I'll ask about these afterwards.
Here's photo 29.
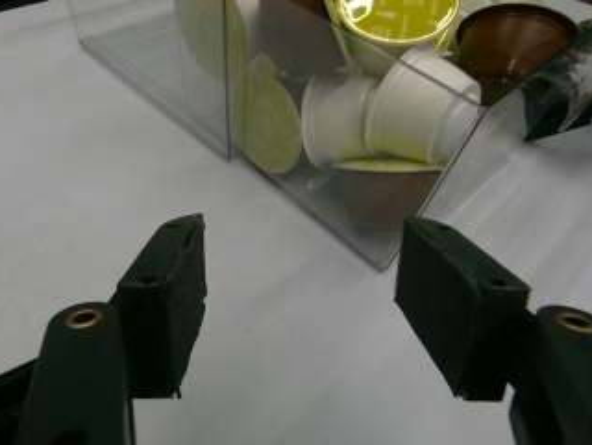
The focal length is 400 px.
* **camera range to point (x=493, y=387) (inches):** 3
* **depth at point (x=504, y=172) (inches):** 13
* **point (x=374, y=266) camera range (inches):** 10
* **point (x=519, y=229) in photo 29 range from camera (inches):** 11
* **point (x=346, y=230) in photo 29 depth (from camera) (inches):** 10
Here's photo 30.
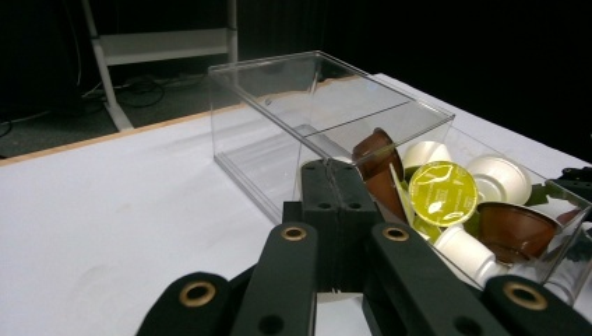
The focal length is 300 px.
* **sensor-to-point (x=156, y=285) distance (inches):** 11
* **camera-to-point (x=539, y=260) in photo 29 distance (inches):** 11
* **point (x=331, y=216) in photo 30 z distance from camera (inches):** 3
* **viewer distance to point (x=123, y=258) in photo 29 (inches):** 9
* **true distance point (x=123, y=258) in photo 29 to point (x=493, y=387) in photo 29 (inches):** 8
